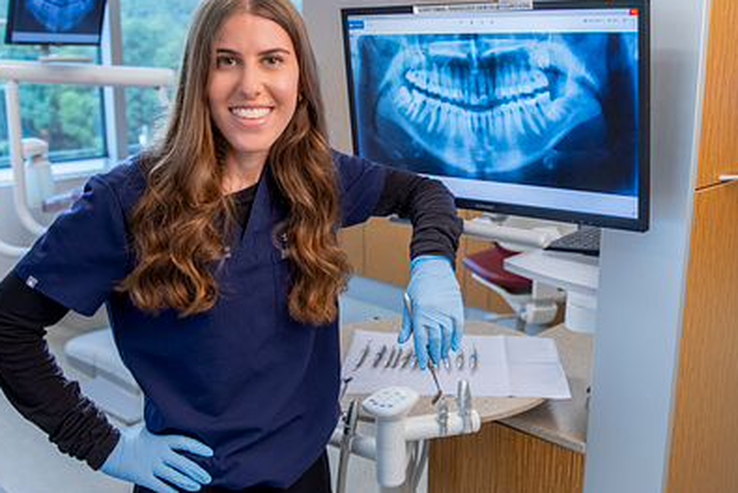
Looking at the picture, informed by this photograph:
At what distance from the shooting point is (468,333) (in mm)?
1907

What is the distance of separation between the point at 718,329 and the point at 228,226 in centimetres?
97

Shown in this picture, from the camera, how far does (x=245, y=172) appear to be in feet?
4.14

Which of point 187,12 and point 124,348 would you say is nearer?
point 124,348

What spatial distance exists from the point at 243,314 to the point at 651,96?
0.76m

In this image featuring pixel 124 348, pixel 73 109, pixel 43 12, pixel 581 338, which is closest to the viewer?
pixel 124 348

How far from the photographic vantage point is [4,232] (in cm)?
442

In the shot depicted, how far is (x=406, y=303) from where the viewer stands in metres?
1.31

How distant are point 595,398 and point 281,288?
26.8 inches

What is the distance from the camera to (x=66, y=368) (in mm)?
3930

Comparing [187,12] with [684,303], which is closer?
[684,303]

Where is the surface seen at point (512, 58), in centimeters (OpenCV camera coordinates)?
(24, -31, 139)

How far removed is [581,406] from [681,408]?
257 millimetres

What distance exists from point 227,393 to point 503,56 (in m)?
0.70

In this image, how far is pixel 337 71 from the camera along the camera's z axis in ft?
15.1

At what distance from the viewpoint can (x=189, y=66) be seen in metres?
1.20

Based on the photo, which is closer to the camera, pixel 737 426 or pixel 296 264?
pixel 296 264

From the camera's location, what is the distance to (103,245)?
1129 mm

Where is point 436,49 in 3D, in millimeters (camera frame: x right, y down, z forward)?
(120, -347, 1475)

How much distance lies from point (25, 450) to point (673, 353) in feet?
8.28

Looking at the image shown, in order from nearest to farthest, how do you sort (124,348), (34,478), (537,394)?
(124,348) < (537,394) < (34,478)

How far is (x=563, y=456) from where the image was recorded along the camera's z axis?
163cm

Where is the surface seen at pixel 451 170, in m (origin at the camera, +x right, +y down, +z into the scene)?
(0.15, -0.14, 1.55)
